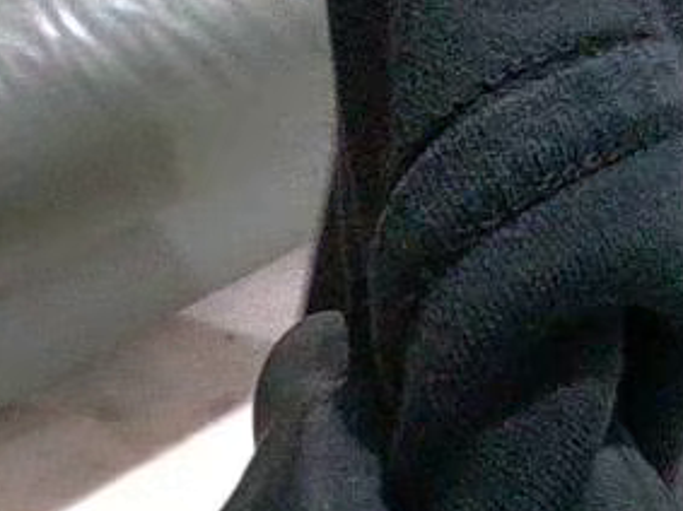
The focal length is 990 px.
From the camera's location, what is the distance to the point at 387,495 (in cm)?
6.6

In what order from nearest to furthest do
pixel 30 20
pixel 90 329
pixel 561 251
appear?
1. pixel 561 251
2. pixel 30 20
3. pixel 90 329

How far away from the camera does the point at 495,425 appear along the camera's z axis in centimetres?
6.2

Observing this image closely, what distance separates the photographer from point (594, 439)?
63 mm

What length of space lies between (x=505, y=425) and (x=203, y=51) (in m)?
0.646

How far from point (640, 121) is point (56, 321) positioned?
0.787m

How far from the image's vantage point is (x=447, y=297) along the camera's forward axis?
62 mm

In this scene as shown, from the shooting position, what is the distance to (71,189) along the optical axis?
0.681m

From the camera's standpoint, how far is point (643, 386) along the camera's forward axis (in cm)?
6.9

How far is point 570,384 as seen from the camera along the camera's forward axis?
2.46 inches

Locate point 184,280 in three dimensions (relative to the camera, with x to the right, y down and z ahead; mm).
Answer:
(-139, 24, 873)

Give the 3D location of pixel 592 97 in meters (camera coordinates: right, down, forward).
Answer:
(0.016, -0.010, 0.064)

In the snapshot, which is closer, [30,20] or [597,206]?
[597,206]

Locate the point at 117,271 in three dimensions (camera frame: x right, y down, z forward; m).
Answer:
(-0.181, 0.014, 0.797)

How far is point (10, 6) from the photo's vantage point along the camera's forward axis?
0.660 m

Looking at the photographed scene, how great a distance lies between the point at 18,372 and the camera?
832 mm

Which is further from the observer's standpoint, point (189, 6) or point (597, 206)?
point (189, 6)

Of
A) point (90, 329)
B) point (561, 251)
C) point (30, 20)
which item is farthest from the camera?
point (90, 329)

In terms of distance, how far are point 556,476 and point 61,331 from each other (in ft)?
2.629

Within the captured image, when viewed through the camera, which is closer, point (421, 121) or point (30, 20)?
point (421, 121)

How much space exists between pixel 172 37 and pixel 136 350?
0.363 meters
